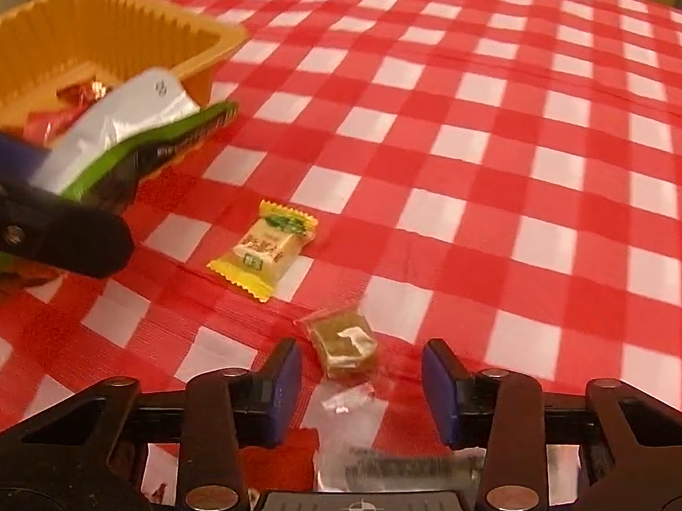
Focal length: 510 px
> Am I right that the brown candy seen at x=341, y=341 is wider than 5 centimetres?
no
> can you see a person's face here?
no, there's no face in view.
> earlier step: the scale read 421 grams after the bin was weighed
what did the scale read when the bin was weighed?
421 grams
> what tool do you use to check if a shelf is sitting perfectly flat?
a spirit level
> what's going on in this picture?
a gripper is over a red and white checkered tablecloth with small wrapped candies on it, and there's an orange-yellow plastic container with some packages near the corner.
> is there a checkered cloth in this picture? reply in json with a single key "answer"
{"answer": "yes"}
